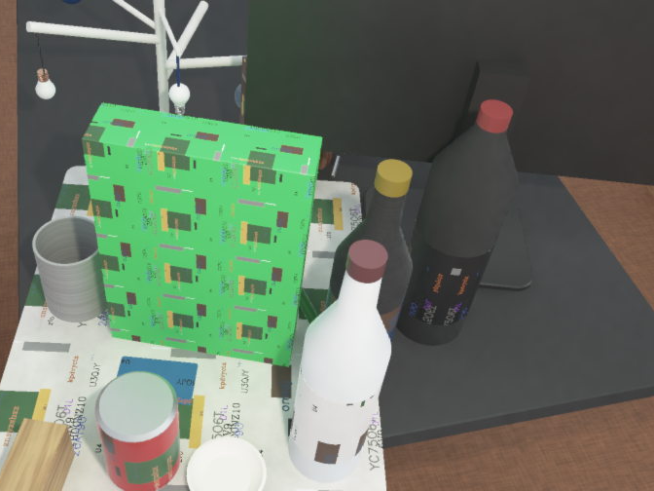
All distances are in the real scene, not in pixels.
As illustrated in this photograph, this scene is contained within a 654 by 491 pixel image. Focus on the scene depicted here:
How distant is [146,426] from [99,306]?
0.244m

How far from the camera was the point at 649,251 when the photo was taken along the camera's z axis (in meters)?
2.204

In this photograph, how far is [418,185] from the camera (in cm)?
109.9

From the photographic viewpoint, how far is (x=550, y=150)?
35.88 inches

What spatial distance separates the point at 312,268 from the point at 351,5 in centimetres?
33.5

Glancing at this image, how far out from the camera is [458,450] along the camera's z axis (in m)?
1.688

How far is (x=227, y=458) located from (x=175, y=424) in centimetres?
10.1

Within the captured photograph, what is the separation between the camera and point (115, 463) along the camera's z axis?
2.274 ft

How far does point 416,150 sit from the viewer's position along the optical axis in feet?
3.008

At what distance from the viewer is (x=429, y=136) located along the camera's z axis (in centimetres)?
90.1

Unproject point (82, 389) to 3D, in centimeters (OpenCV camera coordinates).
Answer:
(-26.4, 15.5, 80.5)

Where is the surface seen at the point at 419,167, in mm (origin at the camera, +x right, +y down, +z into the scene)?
(138, -116, 1128)

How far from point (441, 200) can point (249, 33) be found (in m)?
0.274

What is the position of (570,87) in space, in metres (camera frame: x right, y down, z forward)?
(0.270, -0.175, 0.847)

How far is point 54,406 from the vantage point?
2.582 ft

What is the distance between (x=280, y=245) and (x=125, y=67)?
0.649 m

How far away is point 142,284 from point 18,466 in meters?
0.210

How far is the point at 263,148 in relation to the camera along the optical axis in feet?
2.183
